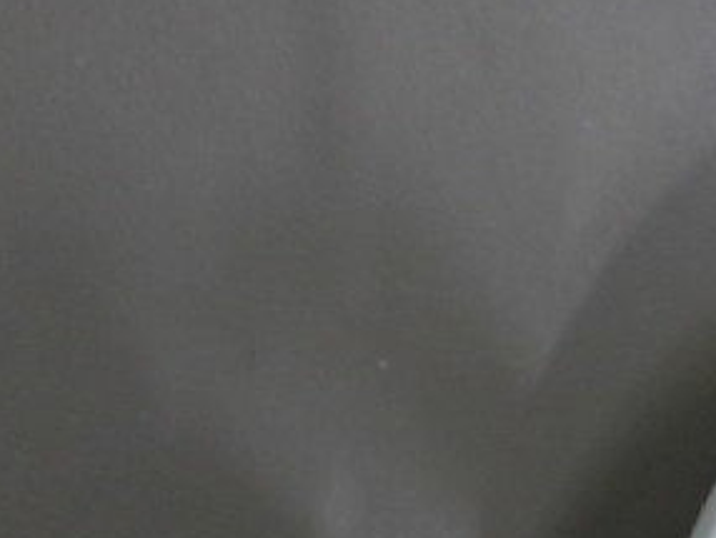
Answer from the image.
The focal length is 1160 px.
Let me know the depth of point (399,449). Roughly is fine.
16 cm

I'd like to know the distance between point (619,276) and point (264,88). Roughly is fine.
6 cm

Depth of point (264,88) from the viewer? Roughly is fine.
15 cm

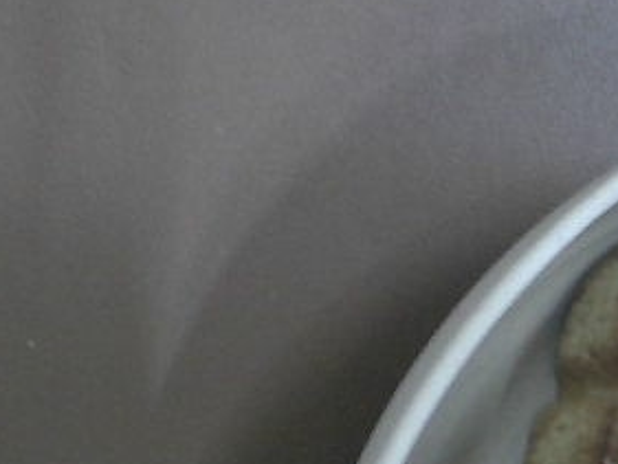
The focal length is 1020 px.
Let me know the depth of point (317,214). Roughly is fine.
17 cm

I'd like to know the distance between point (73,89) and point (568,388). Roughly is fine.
9 cm

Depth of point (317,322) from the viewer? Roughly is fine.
17 cm

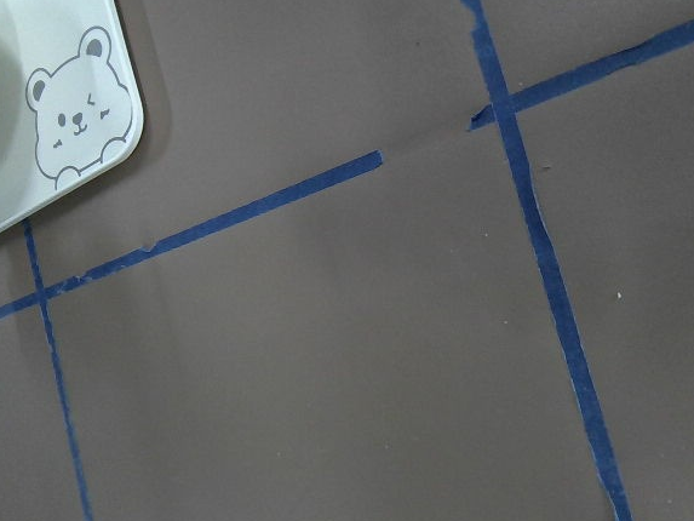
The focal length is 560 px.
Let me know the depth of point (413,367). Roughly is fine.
32 cm

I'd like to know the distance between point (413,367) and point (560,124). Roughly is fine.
15 cm

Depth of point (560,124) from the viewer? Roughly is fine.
28 cm

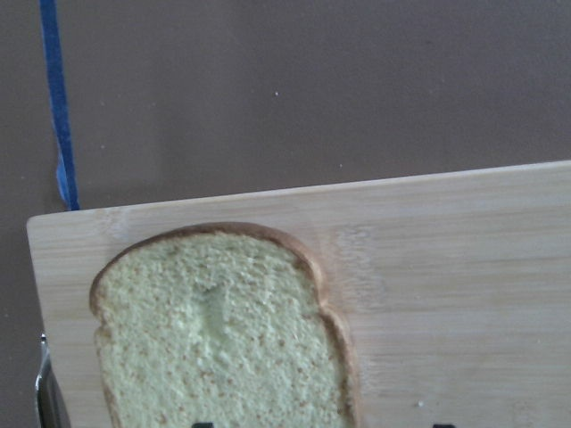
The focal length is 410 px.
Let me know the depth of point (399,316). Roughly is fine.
17 cm

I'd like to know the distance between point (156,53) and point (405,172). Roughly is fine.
13 cm

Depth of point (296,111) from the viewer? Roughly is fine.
19 cm

